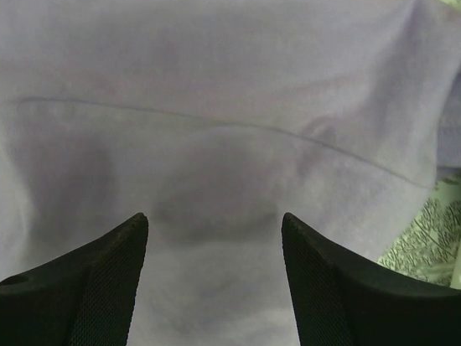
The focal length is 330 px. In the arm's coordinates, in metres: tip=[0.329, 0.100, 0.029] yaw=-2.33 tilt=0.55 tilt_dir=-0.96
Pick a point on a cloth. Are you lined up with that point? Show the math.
Cloth: pixel (213, 104)
Spot straight below the gripper: (209, 206)
Error right in the image ≈ 0.001 m
Error up in the image ≈ 0.049 m
Image right, in the arm's axes = (cos(yaw), sin(yaw)) = (cos(-2.33), sin(-2.33)) = (-0.688, -0.725)
Image up, in the arm's axes = (-sin(yaw), cos(yaw)) = (0.725, -0.688)
Move = error right × image right + error up × image up = 0.001 × (-0.688, -0.725) + 0.049 × (0.725, -0.688) = (0.035, -0.034) m
Goal = tip + move = (0.329, 0.100) + (0.035, -0.034) = (0.364, 0.066) m
Length of the move = √(0.035² + (-0.034)²) = 0.049 m
Lined up (within 0.02 m)? 0.049 ≥ 0.02, so no
